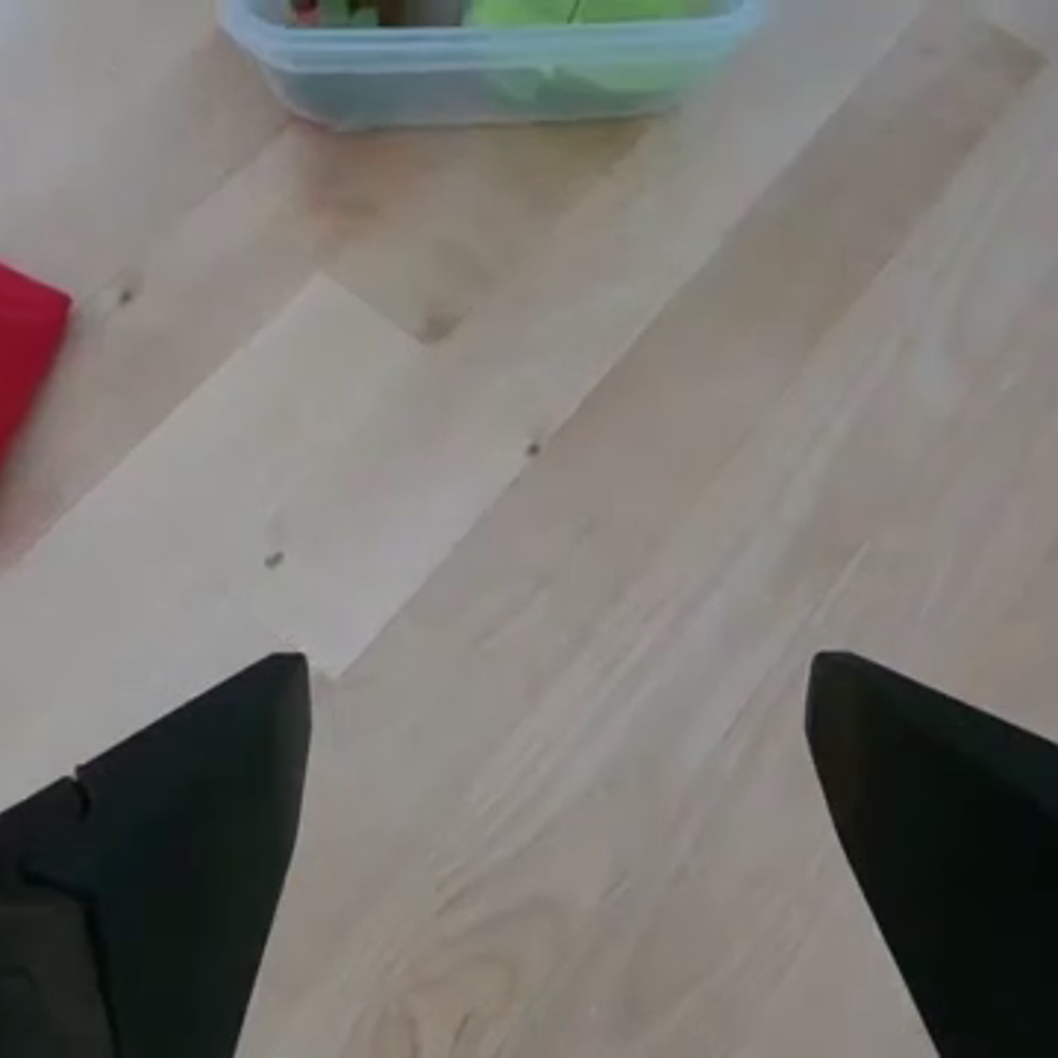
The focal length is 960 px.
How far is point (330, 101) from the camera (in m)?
0.31
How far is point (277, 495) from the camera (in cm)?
28.3
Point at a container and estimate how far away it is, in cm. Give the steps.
Pixel: (451, 74)
Opposite edges: (263, 64), (721, 64)
Size in pixels = 721 - 263 = 458 px
Physical size ≈ 14.1 cm
Depth = focal length × physical size / size in pixels = 960 × 14.1 / 458 = 29.6 cm
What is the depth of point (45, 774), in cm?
25.4
